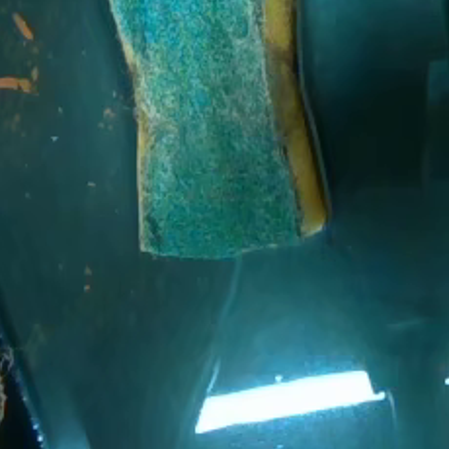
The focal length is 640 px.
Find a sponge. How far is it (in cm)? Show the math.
Location: (217, 86)
Endpoints: (133, 91), (296, 73)
Size in pixels = √((296 - 133)² + (91 - 73)²) = 164 px
Real size ≈ 4.7 cm
Depth = focal length × real size / size in pixels = 640 × 4.7 / 164 = 18.3 cm
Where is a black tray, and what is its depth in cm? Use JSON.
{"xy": [432, 303], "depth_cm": 21.0}
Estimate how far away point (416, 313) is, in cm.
21.2
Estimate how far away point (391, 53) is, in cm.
19.4
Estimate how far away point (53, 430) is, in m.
0.230
